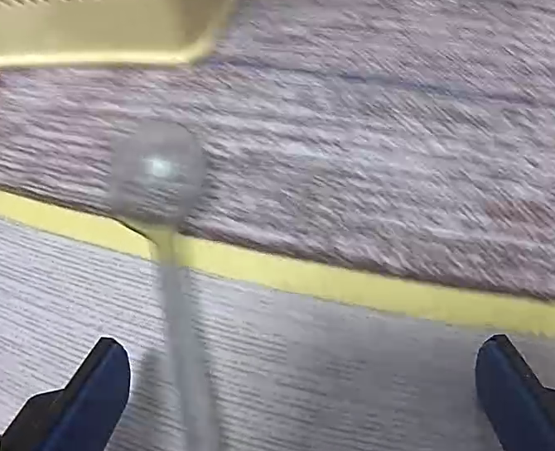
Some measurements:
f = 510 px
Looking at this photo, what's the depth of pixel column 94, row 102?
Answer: 8.0 inches.
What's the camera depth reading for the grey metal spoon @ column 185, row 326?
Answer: 5.4 inches.
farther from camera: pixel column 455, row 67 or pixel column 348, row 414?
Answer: Pixel column 455, row 67.
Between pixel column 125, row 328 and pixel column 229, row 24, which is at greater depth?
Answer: Pixel column 229, row 24.
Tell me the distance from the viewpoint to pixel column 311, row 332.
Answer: 5.2 inches.
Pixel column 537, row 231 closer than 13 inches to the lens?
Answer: Yes.
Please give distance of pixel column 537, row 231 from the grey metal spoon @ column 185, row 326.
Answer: 4.2 inches.
